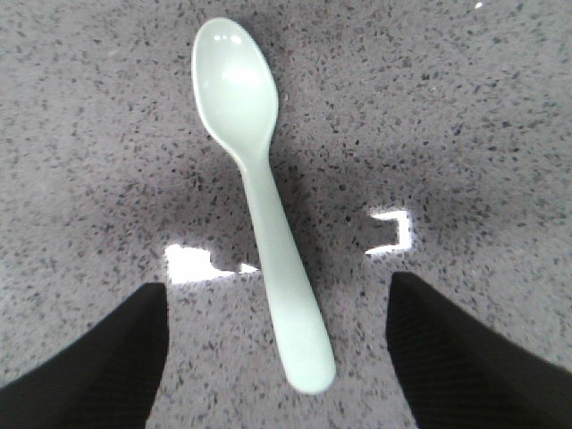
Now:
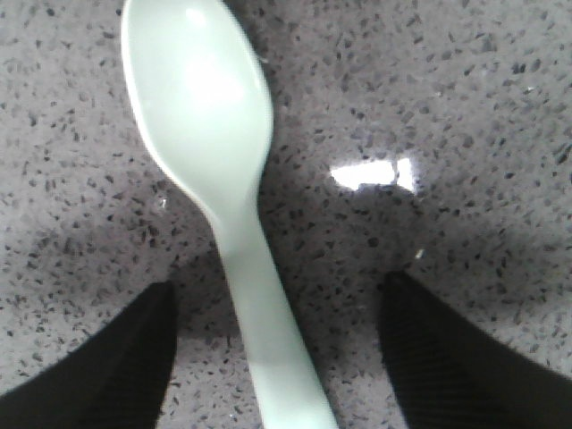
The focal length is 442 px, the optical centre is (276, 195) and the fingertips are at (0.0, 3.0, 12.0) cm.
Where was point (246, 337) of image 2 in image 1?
[258, 241]
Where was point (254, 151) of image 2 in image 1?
[266, 119]
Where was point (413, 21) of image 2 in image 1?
[360, 49]
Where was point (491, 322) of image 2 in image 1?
[422, 243]
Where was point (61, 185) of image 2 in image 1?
[144, 149]
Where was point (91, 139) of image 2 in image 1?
[166, 120]
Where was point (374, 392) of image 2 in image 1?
[346, 295]
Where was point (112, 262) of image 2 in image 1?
[173, 200]
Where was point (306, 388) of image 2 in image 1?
[299, 285]
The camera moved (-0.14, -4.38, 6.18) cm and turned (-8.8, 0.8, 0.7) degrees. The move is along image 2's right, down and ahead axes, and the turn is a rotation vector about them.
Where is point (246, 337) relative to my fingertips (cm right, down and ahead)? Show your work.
In image 1: (258, 241)
Lens distortion: small
Without the rotation = (258, 241) rotated by (8.8, -0.8, -0.7) degrees = (252, 173)
Parallax in y = 173 - 337 = -164 px
Pixels from centre = 173 - 195 = -22 px
Depth = (focal length * move down - pixels from centre * move ahead) / parallax = (442 * (-4.38) - (-22) * 6.18) / (-164) = (-1935.96 - (-135.96)) / (-164) = -1800 / (-164) = 11.0 cm
Right of the camera = (x - centre x) * depth / focal length = (246 - 276) * 11.0 / 442 = -0.7 cm
Down from the camera = (y - centre y) * depth / focal length = (337 - 195) * 11.0 / 442 = 3.5 cm
Offset = (right, down, depth) - fingertips = (-0.7, 3.5, 11.0) - (0.0, 3.0, 12.0) = (-0.7, 0.5, -1.0) cm
Between the fingers? yes
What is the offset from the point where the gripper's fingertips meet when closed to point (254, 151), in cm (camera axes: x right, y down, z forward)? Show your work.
In image 1: (266, 119)
Lens distortion: small
Without the rotation = (266, 119) rotated by (8.8, -0.8, -0.7) degrees = (258, 47)
Parallax in y = 47 - 151 = -104 px
Pixels from centre = 47 - 195 = -148 px
Depth = (focal length * move down - pixels from centre * move ahead) / parallax = (442 * (-4.38) - (-148) * 6.18) / (-104) = (-1935.96 - (-914.64)) / (-104) = -1021.32 / (-104) = 9.8 cm
Right of the camera = (x - centre x) * depth / focal length = (254 - 276) * 9.8 / 442 = -0.5 cm
Down from the camera = (y - centre y) * depth / focal length = (151 - 195) * 9.8 / 442 = -1.0 cm
Offset = (right, down, depth) - fingertips = (-0.5, -1.0, 9.8) - (0.0, 3.0, 12.0) = (-0.5, -4.0, -2.2) cm
Between the fingers? no
